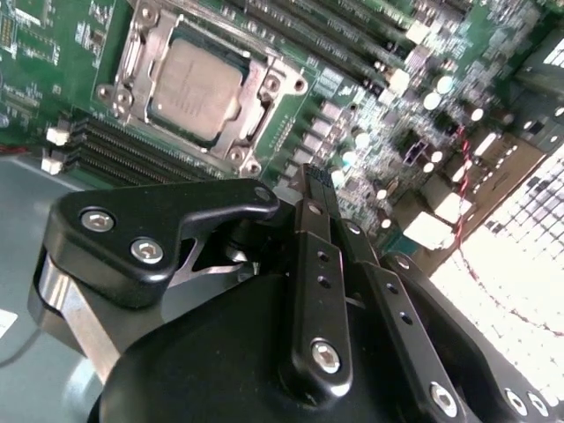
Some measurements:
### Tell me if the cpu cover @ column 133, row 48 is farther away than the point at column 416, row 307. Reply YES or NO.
YES

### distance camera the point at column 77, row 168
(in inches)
Maybe 8.5 in.

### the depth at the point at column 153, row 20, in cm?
Depth: 17.0 cm.

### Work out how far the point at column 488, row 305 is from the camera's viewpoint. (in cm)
15.9 cm, roughly.

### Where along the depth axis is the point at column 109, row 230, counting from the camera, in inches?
Roughly 2.9 in.

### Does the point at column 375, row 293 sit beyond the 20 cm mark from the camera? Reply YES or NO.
NO

